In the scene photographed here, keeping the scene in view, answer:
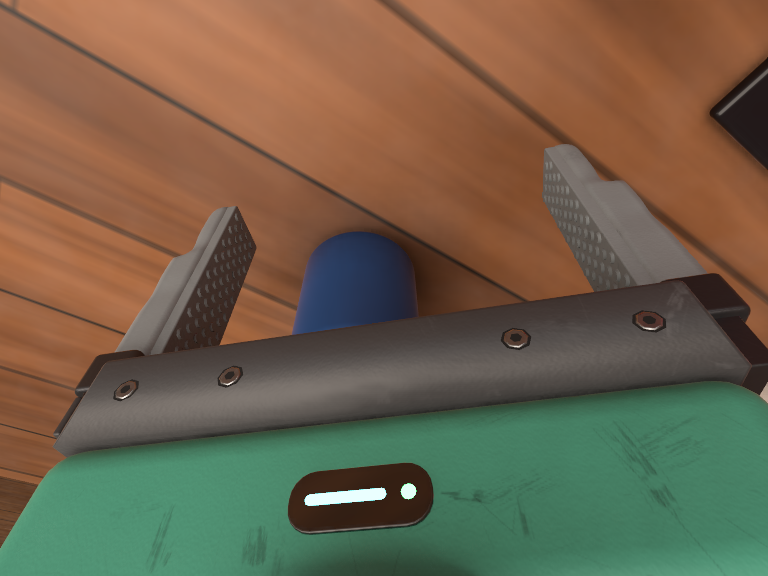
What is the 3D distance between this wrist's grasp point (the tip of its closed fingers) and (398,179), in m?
0.077

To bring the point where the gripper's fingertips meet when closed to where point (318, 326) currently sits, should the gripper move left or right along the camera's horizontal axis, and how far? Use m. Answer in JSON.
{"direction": "left", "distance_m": 0.031}

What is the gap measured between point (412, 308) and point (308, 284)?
57 mm

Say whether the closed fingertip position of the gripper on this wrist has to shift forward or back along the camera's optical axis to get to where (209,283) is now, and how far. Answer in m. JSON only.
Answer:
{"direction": "back", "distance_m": 0.027}

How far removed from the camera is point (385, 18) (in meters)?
0.185

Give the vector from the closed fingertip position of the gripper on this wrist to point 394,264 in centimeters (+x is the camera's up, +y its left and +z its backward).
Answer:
(-1.9, -0.4, -7.6)

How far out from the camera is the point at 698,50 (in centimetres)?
19.4

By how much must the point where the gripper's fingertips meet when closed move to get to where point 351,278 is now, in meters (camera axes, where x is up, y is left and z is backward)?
(-0.027, 0.018, -0.056)

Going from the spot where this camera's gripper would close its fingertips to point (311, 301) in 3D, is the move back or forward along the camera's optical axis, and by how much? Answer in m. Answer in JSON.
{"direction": "forward", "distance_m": 0.055}

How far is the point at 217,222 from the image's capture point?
0.503 ft

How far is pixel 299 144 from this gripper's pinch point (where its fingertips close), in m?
0.085

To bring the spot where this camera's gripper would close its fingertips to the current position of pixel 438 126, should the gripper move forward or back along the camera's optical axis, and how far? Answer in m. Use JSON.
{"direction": "forward", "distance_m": 0.054}

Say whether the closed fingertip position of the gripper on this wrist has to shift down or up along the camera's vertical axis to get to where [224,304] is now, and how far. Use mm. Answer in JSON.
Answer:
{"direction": "down", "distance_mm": 37}

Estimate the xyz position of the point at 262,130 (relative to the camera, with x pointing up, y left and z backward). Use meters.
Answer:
(0.078, 0.060, -0.216)

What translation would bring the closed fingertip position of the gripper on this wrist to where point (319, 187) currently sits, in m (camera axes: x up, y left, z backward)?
(0.023, 0.037, -0.075)

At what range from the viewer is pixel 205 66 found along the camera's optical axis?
0.197 m

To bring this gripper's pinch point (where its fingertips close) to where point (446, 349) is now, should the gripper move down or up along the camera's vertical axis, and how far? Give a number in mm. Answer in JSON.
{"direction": "down", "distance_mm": 42}

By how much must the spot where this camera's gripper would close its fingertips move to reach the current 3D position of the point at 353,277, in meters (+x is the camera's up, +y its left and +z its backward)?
(-0.027, 0.017, -0.057)

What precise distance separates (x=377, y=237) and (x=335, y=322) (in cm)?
7.2

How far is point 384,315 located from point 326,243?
70 mm
